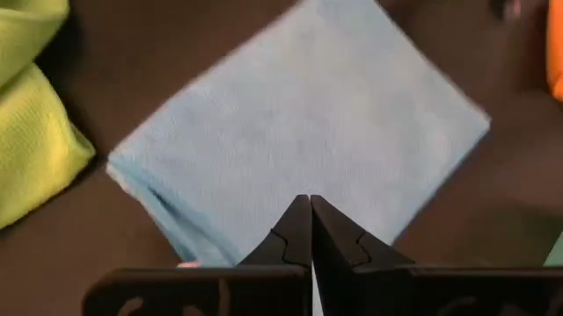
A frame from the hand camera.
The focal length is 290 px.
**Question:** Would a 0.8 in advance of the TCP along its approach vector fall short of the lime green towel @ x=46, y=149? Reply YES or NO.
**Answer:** YES

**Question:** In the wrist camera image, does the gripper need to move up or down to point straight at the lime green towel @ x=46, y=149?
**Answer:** up

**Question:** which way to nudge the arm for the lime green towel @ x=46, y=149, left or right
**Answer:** left

